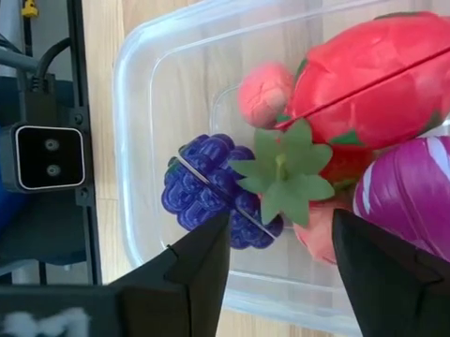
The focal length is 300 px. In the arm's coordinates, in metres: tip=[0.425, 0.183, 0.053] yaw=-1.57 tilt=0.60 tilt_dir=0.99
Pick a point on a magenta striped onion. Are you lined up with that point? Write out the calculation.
Magenta striped onion: at (442, 202)
Going straight down, the gripper lands at: (289, 217)
Error right in the image ≈ 0.049 m
Error up in the image ≈ 0.010 m
Image right, in the arm's axes = (cos(yaw), sin(yaw)) = (cos(-1.57), sin(-1.57)) = (0.001, -1.000)
Image up, in the arm's axes = (-sin(yaw), cos(yaw)) = (1.000, 0.001)
Move = error right × image right + error up × image up = 0.049 × (0.001, -1.000) + 0.010 × (1.000, 0.001) = (0.010, -0.049) m
Target = tip + move = (0.425, 0.183) + (0.010, -0.049) = (0.435, 0.134) m
Distance to move = √(0.010² + (-0.049)²) = 0.050 m
Lined up (within 0.02 m)? 0.050 ≥ 0.02, so no
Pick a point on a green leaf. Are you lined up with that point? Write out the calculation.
Green leaf: at (298, 179)
Going straight down, the gripper lands at: (289, 217)
Error right in the image ≈ 0.003 m
Error up in the image ≈ 0.015 m
Image right, in the arm's axes = (cos(yaw), sin(yaw)) = (cos(-1.57), sin(-1.57)) = (0.001, -1.000)
Image up, in the arm's axes = (-sin(yaw), cos(yaw)) = (1.000, 0.001)
Move = error right × image right + error up × image up = 0.003 × (0.001, -1.000) + 0.015 × (1.000, 0.001) = (0.015, -0.003) m
Target = tip + move = (0.425, 0.183) + (0.015, -0.003) = (0.440, 0.180) m
Distance to move = √(0.015² + (-0.003)²) = 0.015 m
Lined up (within 0.02 m)? 0.015 < 0.02, so yes
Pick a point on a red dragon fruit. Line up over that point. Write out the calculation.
Red dragon fruit: at (391, 69)
Going straight down, the gripper lands at: (289, 217)
Error right in the image ≈ 0.034 m
Error up in the image ≈ 0.051 m
Image right, in the arm's axes = (cos(yaw), sin(yaw)) = (cos(-1.57), sin(-1.57)) = (0.001, -1.000)
Image up, in the arm's axes = (-sin(yaw), cos(yaw)) = (1.000, 0.001)
Move = error right × image right + error up × image up = 0.034 × (0.001, -1.000) + 0.051 × (1.000, 0.001) = (0.051, -0.034) m
Target = tip + move = (0.425, 0.183) + (0.051, -0.034) = (0.476, 0.149) m
Distance to move = √(0.051² + (-0.034)²) = 0.061 m
Lined up before moving (within 0.02 m)? 0.061 ≥ 0.02, so no
